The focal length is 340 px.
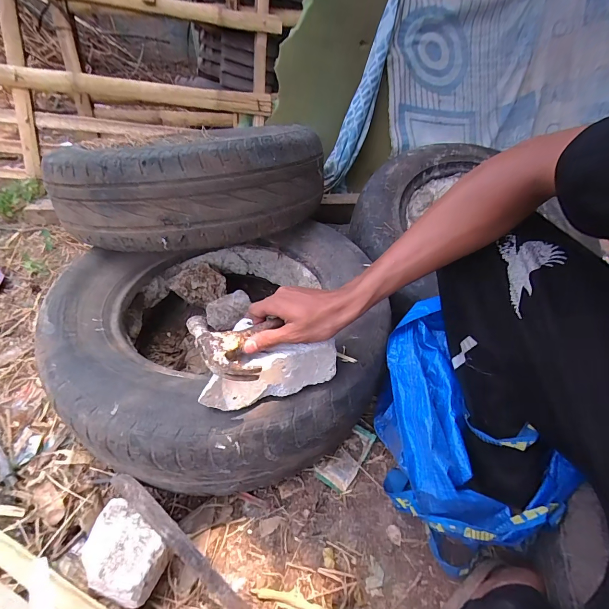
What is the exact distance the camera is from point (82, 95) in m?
1.006

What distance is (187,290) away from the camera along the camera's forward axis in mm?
755

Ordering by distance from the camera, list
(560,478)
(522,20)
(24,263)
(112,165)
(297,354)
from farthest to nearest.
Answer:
1. (522,20)
2. (24,263)
3. (112,165)
4. (560,478)
5. (297,354)

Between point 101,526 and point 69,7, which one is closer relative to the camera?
point 101,526

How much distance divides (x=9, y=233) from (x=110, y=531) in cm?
94.7

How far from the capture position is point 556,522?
44.0cm

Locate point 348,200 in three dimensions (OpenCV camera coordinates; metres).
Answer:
(0.140, -0.327, 1.065)

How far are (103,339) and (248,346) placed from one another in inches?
11.31

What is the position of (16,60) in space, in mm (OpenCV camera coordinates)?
(-772, -653, 899)

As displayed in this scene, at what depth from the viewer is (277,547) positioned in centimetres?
51.9

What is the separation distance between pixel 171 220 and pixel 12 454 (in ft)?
1.616

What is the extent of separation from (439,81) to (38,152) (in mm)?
1241

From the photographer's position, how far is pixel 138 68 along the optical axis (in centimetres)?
208.0

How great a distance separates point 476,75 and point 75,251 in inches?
52.19

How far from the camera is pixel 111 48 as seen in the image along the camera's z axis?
1931 millimetres

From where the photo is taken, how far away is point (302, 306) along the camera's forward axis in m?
0.406

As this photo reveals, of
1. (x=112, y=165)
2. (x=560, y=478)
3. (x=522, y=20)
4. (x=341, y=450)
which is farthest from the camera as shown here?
(x=522, y=20)

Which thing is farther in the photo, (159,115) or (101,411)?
(159,115)

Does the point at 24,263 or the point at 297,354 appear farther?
the point at 24,263

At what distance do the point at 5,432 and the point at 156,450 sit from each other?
0.414 metres

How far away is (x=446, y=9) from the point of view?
3.182ft

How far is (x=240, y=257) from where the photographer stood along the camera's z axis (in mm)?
816

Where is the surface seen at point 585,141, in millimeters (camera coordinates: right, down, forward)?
(242, -140, 291)
